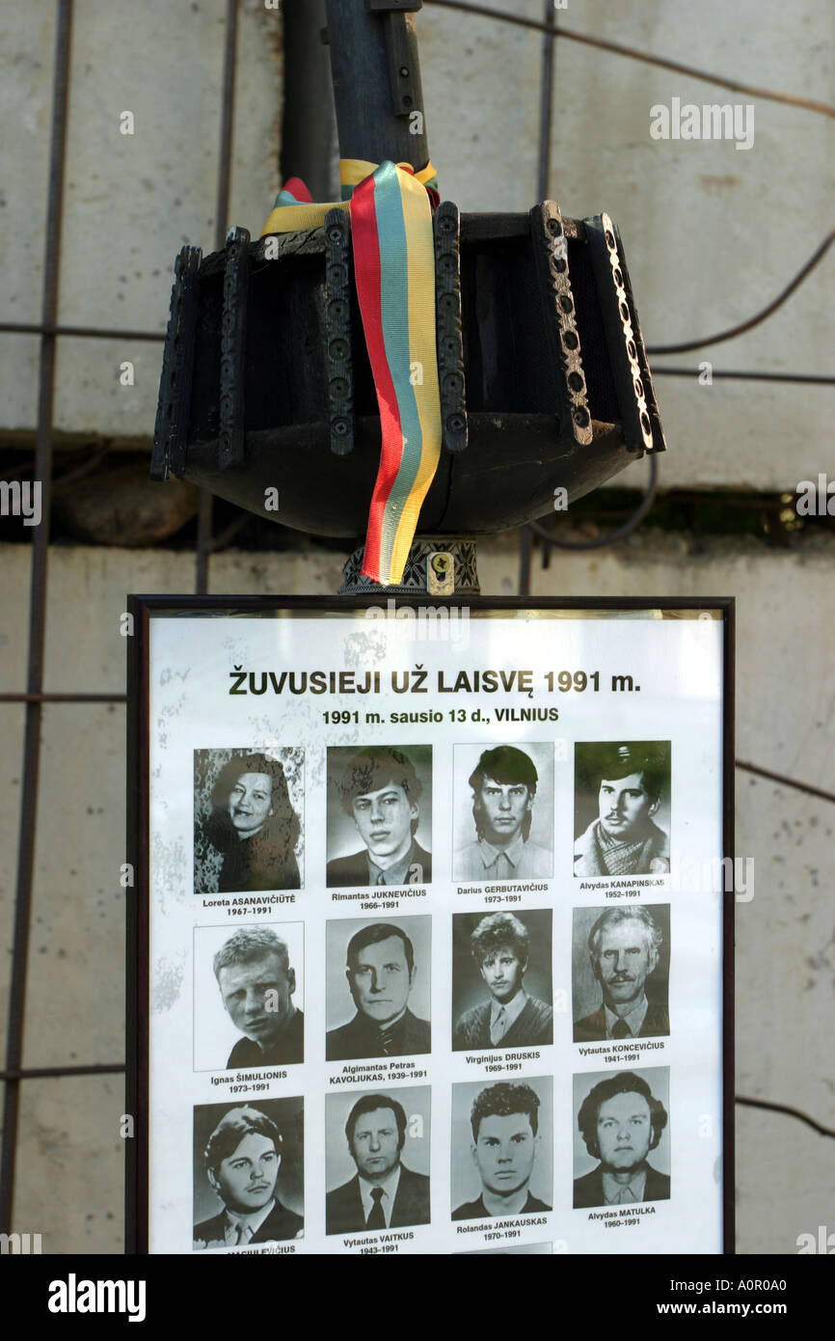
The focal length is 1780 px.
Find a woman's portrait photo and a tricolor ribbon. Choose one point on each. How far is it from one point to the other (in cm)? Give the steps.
Woman's portrait photo: at (248, 819), depth ≈ 131.2 cm
Tricolor ribbon: at (390, 337), depth ≈ 123.9 cm
Offset in the image plane ≈ 35.8 cm
Depth offset = 131.2 − 123.9 = 7.3 cm
Total distance = √(offset in the image plane² + depth offset²) = √(35.8² + 7.3²) = 36.5 cm
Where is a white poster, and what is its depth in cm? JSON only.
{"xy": [435, 928], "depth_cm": 134.3}
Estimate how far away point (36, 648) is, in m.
1.803
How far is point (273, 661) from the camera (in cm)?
131.3
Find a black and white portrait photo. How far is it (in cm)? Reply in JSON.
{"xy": [501, 1148], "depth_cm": 135.8}
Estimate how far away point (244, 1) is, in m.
1.823
